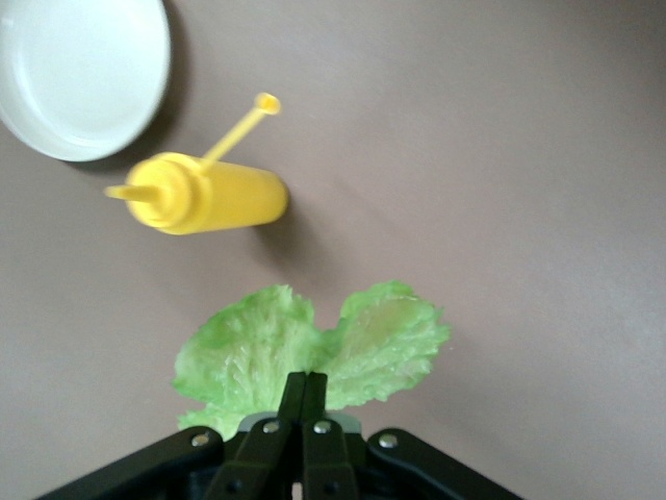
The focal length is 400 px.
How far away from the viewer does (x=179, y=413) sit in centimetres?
41.5

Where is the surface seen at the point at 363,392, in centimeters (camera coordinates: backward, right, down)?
(-16.0, 1.1, 5.6)

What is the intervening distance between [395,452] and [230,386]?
0.08 m

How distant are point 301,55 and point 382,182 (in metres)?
0.13

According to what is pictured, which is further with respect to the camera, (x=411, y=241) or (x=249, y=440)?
(x=411, y=241)

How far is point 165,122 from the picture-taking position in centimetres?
37.6

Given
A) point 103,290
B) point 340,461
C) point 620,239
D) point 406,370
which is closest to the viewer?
point 340,461

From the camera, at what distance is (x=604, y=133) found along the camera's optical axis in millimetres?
302

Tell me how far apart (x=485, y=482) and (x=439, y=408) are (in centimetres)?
27.9

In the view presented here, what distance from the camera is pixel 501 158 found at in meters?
0.32

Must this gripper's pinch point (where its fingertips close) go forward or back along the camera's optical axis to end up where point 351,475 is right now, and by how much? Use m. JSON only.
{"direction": "back", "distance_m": 0.072}

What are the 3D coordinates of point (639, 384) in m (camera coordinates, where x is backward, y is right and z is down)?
(-0.320, 0.243, 0.107)

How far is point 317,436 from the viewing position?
0.372ft

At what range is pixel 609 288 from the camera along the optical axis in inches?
12.40

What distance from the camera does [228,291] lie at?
0.39 meters

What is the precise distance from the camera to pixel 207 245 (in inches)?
15.10

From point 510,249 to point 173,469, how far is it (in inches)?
11.67

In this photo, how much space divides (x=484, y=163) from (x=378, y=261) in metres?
0.12

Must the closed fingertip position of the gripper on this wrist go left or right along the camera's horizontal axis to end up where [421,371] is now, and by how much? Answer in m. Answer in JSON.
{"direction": "right", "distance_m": 0.046}

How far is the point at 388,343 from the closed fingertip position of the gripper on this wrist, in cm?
3.9

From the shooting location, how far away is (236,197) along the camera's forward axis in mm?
272

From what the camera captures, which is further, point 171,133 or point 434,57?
point 171,133

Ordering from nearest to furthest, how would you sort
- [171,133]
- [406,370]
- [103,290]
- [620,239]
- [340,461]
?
[340,461] < [406,370] < [620,239] < [171,133] < [103,290]

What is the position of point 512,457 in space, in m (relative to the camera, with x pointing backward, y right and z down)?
(-0.348, 0.154, 0.179)

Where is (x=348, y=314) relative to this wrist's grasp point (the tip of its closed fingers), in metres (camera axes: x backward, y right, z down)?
(-0.004, 0.016, -0.034)

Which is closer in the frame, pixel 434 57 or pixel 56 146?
pixel 434 57

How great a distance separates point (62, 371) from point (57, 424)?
6.6 cm
